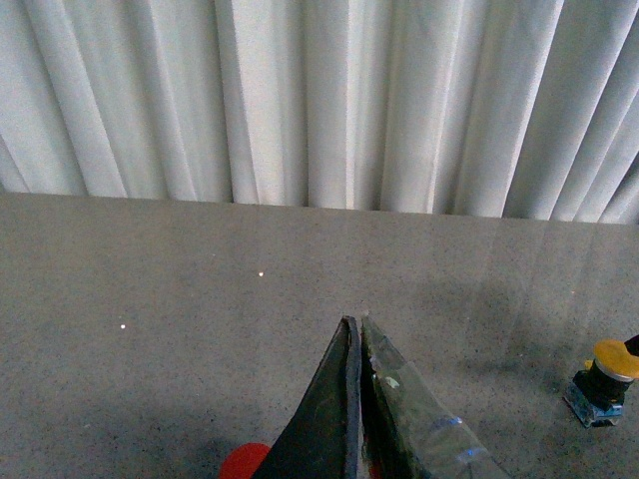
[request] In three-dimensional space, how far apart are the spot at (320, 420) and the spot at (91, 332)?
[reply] ~44 cm.
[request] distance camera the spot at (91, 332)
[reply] ~43 cm.
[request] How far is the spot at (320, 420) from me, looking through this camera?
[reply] ~6 cm.
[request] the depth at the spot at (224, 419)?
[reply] ~34 cm.
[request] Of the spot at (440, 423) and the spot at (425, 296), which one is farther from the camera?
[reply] The spot at (425, 296).
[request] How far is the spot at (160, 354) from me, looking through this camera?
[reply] ~40 cm.
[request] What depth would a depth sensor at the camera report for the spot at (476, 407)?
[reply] ~35 cm.
